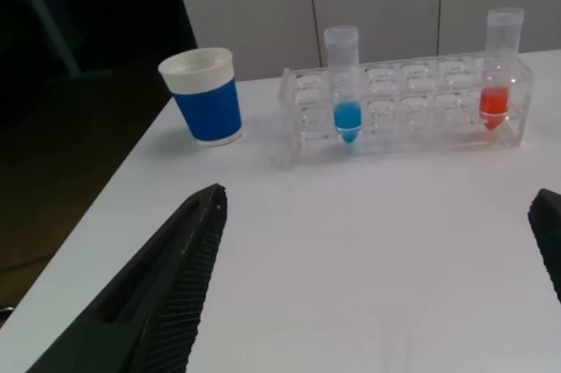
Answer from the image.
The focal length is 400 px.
the blue-and-white paper cup at (197,73) max extent (centimetres): 11
width (the blue-and-white paper cup at (197,73)) (centimetres): 6
